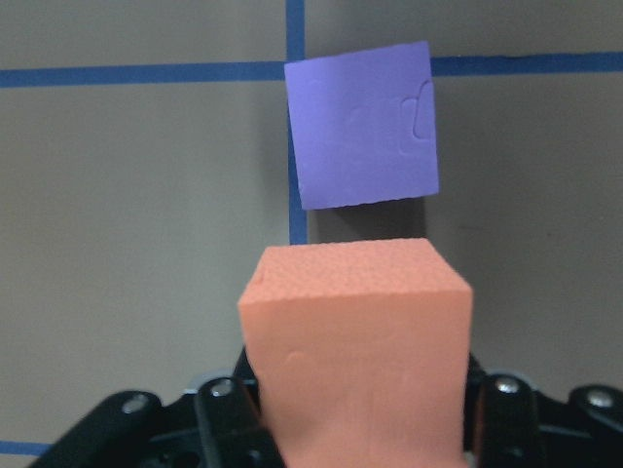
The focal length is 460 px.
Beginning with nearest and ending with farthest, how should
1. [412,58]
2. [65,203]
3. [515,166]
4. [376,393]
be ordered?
[376,393] < [412,58] < [515,166] < [65,203]

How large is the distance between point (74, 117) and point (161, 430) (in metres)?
0.219

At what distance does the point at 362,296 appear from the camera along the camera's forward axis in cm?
11.2

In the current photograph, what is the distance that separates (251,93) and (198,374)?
0.559ft

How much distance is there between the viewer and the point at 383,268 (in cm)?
12.9

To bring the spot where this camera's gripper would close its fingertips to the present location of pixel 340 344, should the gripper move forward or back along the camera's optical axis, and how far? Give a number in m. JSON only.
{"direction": "back", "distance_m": 0.045}

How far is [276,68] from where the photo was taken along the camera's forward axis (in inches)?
9.48

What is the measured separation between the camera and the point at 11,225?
272 mm

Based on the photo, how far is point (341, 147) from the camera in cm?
18.7

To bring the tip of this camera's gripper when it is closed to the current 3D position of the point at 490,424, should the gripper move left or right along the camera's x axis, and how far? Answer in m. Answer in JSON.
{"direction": "right", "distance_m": 0.023}

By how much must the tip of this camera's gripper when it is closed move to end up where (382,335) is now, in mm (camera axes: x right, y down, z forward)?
(4, -13, -45)

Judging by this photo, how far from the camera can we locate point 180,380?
28.2 cm

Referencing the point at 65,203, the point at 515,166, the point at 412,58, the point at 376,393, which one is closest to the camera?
the point at 376,393

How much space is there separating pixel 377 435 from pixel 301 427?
2.1 cm

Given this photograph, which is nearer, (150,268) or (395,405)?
(395,405)

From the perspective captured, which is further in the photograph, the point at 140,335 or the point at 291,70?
the point at 140,335

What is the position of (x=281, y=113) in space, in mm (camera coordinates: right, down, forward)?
(-20, -64, 245)

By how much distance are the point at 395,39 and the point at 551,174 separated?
0.108 metres

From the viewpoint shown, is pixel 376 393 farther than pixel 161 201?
No

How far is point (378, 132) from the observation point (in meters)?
0.184

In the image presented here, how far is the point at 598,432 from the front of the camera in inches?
3.60

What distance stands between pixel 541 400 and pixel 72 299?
10.47 inches

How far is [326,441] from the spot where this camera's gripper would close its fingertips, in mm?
41

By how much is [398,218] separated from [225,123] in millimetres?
108

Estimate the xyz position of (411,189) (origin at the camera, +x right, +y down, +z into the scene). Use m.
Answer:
(0.038, -0.018, 0.187)

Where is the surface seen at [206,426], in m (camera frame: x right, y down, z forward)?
(-0.023, 0.040, 0.094)

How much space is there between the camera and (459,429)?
85 mm
